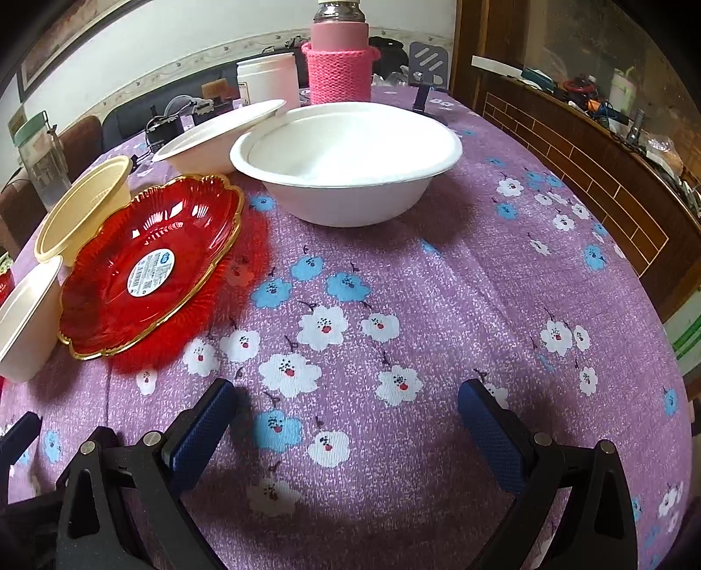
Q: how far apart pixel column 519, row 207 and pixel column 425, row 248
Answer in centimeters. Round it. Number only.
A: 12
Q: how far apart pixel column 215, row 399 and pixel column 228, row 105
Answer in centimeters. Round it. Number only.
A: 35
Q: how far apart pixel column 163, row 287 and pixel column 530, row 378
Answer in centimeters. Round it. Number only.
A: 22
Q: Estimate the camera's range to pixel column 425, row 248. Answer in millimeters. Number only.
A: 159
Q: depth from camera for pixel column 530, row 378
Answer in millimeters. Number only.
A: 110
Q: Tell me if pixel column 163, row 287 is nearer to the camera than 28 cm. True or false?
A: True.
